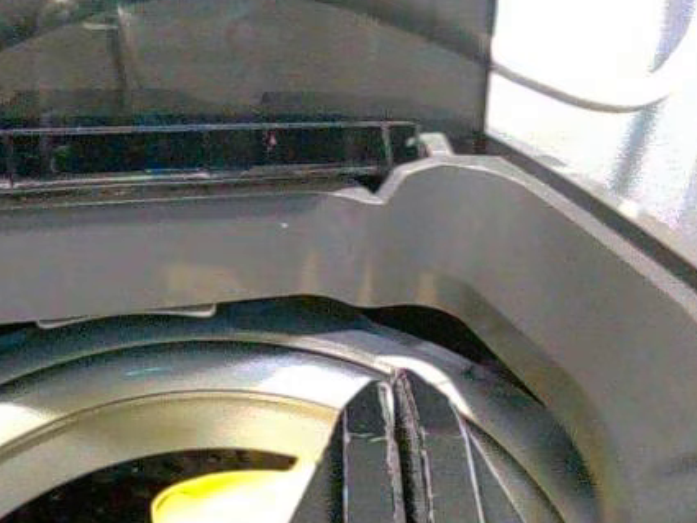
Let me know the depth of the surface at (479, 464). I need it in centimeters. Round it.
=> I'd say 8 centimeters.
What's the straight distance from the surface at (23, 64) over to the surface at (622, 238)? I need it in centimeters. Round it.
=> Looks like 28 centimeters.
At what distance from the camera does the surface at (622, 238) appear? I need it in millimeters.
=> About 295 millimeters from the camera.
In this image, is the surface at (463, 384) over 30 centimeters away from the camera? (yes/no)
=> yes
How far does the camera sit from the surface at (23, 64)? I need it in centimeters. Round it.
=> The depth is 30 centimeters.
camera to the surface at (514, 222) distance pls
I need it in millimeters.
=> About 337 millimeters.
